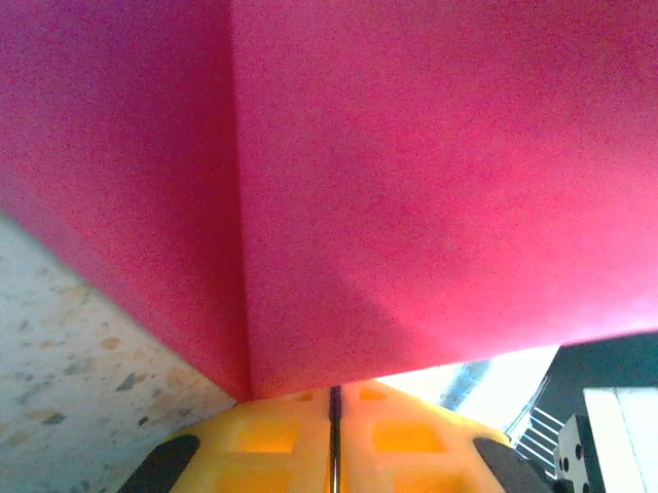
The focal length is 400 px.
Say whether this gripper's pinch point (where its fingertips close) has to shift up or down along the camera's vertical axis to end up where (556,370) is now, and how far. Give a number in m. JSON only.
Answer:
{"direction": "down", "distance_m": 0.165}

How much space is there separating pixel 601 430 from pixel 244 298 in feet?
0.408

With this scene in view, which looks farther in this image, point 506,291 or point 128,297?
point 506,291

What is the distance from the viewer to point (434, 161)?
0.214ft

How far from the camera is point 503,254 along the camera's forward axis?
73mm

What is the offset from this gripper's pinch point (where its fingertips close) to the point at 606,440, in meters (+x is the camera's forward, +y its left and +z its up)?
(0.030, -0.085, -0.026)

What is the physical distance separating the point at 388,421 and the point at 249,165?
5.0 cm

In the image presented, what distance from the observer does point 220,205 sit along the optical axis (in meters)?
0.061

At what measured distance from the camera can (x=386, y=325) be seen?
77mm

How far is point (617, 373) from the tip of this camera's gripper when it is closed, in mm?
675

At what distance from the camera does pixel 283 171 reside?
63 mm

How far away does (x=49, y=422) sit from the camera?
4.8 centimetres

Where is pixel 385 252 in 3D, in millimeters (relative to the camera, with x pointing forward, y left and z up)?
(71, -10, -1)

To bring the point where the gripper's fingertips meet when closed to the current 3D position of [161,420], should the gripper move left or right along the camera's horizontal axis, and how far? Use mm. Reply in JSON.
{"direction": "left", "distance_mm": 27}

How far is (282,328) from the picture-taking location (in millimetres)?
74

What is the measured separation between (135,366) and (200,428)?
19mm

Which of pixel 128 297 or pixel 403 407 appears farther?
pixel 403 407

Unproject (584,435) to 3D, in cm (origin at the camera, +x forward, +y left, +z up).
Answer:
(17.1, -11.0, -8.2)

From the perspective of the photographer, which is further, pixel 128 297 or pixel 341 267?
pixel 341 267

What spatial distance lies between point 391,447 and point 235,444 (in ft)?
0.089

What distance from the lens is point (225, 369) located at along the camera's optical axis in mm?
69

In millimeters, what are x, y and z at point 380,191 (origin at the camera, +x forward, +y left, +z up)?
(66, -9, 9)

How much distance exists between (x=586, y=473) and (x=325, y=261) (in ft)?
0.533

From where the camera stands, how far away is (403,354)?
0.266ft
